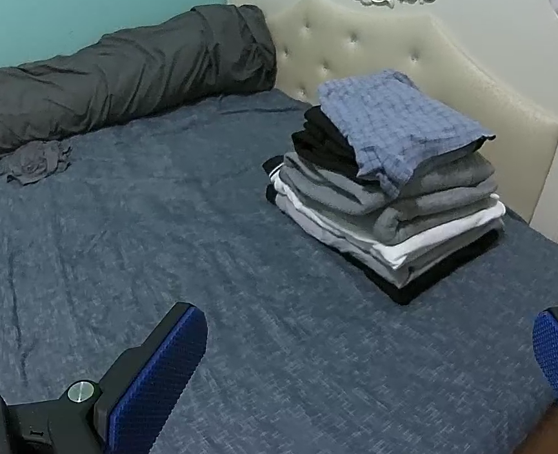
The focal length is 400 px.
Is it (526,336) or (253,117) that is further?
(253,117)

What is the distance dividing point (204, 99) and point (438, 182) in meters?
0.872

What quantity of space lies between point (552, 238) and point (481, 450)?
482 mm

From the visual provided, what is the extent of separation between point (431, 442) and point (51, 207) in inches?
31.34

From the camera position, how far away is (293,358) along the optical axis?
490 millimetres

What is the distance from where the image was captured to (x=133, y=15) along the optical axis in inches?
46.49

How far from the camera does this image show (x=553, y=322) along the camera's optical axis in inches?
3.45

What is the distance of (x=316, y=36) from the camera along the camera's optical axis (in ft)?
3.234

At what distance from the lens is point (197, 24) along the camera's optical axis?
1.112 meters

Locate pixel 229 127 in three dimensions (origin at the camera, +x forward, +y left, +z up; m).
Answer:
(1.049, 0.136, 0.259)

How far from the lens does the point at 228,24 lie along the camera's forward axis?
1.101 m

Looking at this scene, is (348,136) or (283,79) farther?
(283,79)

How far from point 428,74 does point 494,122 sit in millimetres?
177

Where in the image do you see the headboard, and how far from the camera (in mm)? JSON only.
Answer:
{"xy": [432, 51], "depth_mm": 712}

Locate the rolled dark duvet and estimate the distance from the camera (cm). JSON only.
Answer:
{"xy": [64, 90], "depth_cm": 97.6}

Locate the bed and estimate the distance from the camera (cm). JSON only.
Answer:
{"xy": [109, 265], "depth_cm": 64.1}

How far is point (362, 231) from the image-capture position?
0.542 m

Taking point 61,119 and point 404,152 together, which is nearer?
point 404,152

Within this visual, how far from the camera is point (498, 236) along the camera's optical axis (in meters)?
0.622

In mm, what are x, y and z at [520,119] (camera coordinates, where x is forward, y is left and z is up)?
(604, -423, 188)
